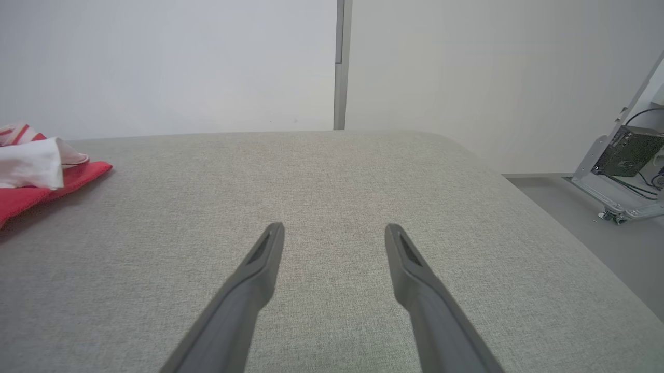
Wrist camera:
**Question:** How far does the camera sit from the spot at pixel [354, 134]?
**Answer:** 46.5 cm.

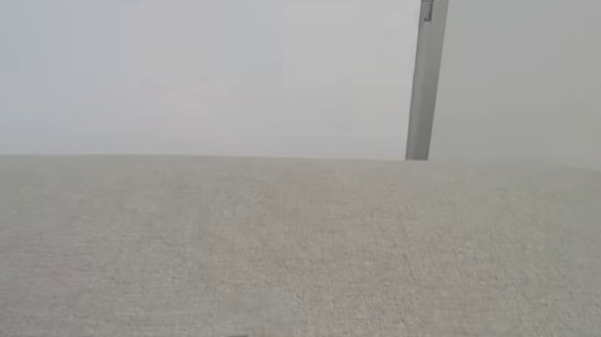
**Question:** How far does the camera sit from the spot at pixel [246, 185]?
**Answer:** 42.6 cm.

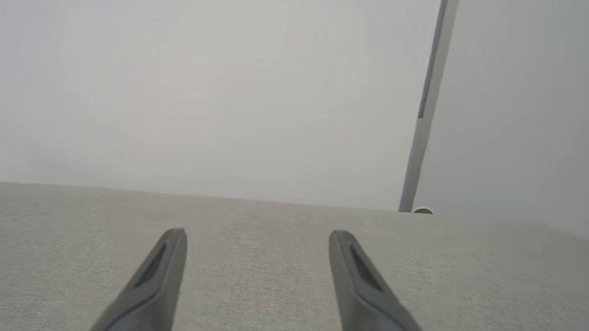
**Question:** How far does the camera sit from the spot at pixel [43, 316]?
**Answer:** 26.0 cm.

